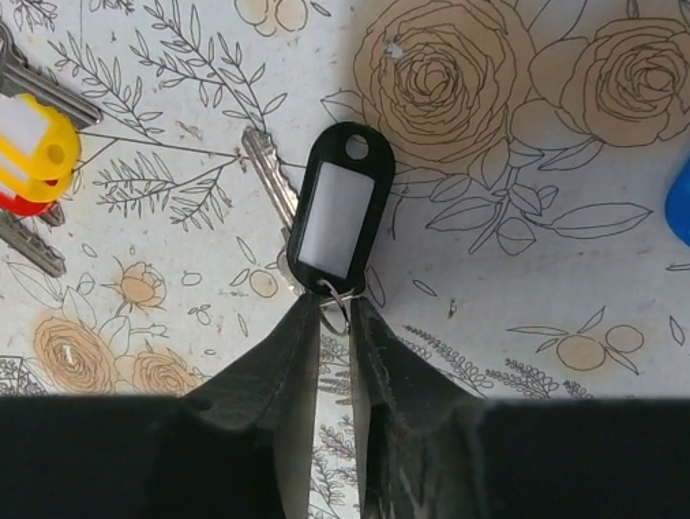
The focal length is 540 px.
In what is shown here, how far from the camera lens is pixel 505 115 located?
118 mm

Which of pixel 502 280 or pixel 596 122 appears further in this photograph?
pixel 502 280

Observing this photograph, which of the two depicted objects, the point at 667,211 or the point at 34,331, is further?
the point at 34,331

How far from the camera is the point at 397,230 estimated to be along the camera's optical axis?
13.8 cm

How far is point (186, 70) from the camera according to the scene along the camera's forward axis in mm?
137

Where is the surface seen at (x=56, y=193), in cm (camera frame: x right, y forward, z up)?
(-9.0, 16.4, 2.1)

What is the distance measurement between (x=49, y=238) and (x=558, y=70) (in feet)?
0.54

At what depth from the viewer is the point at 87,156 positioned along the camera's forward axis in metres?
0.16

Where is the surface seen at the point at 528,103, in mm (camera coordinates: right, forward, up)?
(40, 115, 34)

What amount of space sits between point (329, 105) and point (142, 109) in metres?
0.06

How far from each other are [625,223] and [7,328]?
0.22 metres

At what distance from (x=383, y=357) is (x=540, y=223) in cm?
5.5

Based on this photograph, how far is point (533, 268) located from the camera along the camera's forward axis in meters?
0.13

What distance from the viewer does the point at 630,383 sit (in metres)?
0.14

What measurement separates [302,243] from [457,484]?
0.11 metres

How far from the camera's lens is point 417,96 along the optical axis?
4.80 inches

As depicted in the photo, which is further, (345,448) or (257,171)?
(345,448)

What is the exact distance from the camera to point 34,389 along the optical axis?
0.22 m

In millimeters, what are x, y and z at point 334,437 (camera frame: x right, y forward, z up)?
(-3, 177, -58)

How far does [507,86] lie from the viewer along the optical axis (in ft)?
0.38

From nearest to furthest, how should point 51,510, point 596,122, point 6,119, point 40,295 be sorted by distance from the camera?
point 51,510 → point 596,122 → point 6,119 → point 40,295

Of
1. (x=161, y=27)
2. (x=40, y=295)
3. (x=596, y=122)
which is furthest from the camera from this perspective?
(x=40, y=295)
